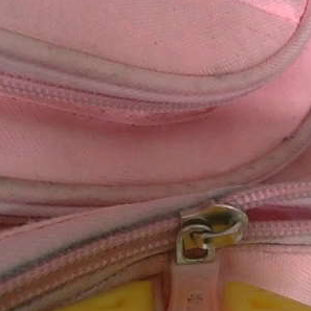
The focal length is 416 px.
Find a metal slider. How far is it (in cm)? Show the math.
Pixel: (210, 229)
Edges: (178, 232), (242, 232)
Span in pixels = 242 − 178 = 64 px
Actual span ≈ 1.3 cm
Depth = focal length × actual span ÷ span in pixels = 416 × 1.3 ÷ 64 = 8.5 cm
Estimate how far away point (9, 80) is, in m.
0.080
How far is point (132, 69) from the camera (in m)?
0.089
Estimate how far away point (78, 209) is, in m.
0.086
